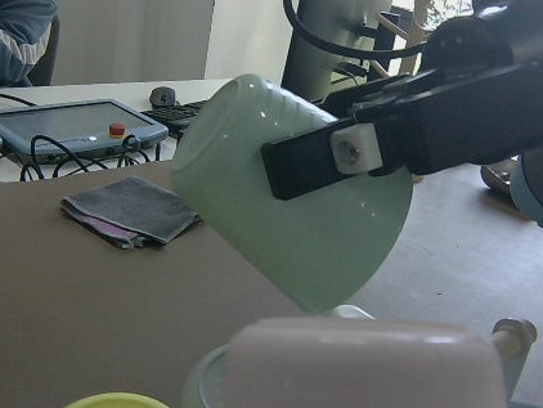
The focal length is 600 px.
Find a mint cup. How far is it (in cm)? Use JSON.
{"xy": [318, 243], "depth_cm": 27.4}
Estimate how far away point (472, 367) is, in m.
0.098
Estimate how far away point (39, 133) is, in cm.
112.0
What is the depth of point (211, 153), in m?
0.259
